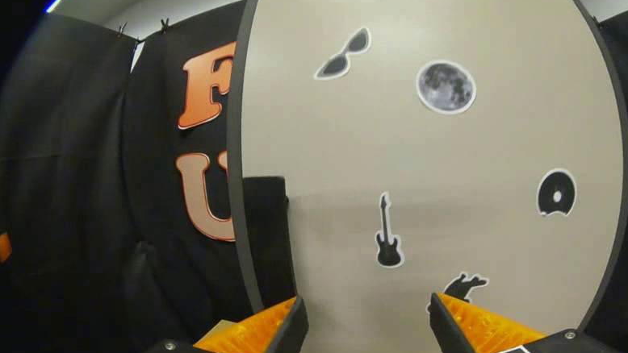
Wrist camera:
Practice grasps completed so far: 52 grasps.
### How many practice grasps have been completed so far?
A total of 52 grasps have been completed so far.

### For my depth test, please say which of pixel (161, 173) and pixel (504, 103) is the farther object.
Pixel (161, 173)

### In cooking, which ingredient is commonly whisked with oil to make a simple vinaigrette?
Vinegar

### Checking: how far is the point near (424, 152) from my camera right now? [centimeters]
16.0cm

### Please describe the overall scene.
A large pale panel with a dark edge displays several small cutouts with white borders. To its left, large orange letters are set against hanging black fabric. Two orange gripper fingers extend into view from the bottom.

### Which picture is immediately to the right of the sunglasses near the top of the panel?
The moon

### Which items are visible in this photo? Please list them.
The photo shows a pale panel with cutouts of sunglasses, a moon, a guitar, a record-like disc and a dark shape, along with orange letters, black fabric and orange gripper fingers.

